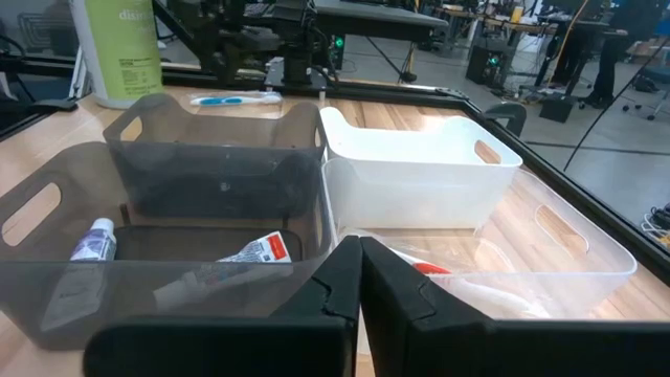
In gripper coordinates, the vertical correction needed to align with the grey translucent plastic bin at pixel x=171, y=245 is 9.5 centimeters down.
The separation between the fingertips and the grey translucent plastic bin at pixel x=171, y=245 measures 24.7 centimeters.
